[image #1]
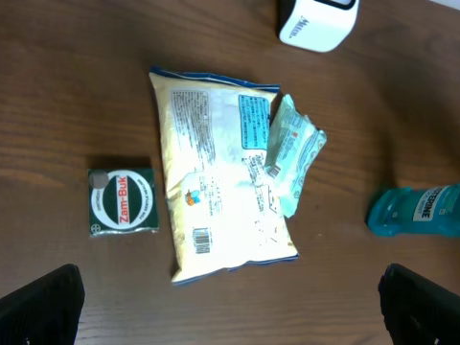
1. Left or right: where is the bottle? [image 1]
right
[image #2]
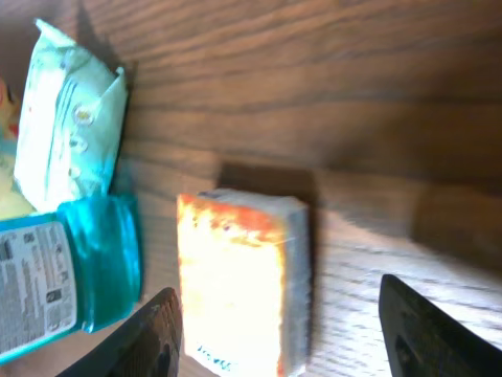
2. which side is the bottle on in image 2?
left
